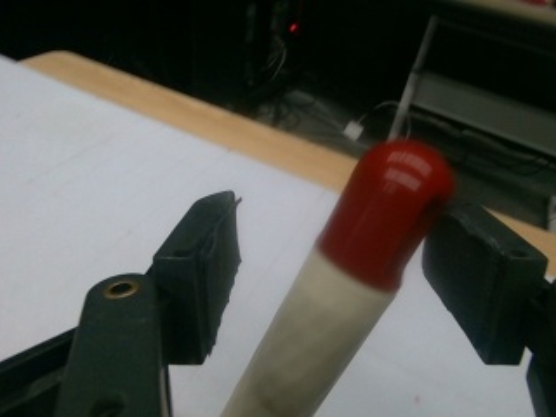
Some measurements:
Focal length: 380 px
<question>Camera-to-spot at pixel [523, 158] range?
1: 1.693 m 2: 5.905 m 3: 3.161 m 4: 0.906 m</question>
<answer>1</answer>
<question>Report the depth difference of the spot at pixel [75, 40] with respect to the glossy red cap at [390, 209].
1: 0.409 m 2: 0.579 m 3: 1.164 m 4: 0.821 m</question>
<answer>3</answer>
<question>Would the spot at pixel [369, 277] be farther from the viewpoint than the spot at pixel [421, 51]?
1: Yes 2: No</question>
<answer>2</answer>
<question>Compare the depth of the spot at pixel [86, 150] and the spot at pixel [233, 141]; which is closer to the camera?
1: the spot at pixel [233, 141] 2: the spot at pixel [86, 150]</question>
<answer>2</answer>
